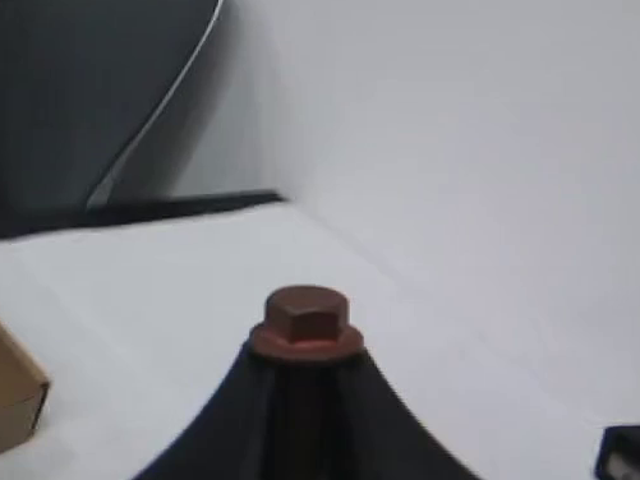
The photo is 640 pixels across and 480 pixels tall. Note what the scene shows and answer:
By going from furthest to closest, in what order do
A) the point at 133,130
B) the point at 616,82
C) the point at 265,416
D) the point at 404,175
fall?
the point at 133,130 > the point at 404,175 > the point at 616,82 > the point at 265,416

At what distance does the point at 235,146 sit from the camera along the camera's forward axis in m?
0.891

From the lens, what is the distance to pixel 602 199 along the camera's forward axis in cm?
60.4

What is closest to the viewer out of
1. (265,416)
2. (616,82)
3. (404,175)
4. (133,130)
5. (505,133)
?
(265,416)

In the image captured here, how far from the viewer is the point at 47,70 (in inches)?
36.68

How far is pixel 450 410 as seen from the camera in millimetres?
540

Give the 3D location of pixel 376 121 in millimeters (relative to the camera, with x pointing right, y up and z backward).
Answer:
(66, 140, -744)

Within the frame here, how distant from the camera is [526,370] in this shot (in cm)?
65.7

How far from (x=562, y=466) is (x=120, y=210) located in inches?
18.34

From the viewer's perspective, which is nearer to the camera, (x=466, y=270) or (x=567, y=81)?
(x=567, y=81)

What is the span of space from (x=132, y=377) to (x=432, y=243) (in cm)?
39.1

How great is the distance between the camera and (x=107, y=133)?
85.7cm

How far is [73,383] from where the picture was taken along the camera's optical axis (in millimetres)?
411

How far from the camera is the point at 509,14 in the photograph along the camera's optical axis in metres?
0.632

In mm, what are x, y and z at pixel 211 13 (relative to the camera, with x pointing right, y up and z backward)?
(-146, 305, -834)

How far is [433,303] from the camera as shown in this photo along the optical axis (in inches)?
28.01

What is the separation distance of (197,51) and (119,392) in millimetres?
547

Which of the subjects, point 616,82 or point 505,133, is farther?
point 505,133

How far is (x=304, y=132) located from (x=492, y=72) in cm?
25.6

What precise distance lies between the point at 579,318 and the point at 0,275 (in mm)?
521

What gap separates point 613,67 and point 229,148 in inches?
20.07

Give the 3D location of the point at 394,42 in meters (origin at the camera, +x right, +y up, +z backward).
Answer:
(0.084, 0.225, -0.716)

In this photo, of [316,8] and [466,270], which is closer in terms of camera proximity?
[466,270]
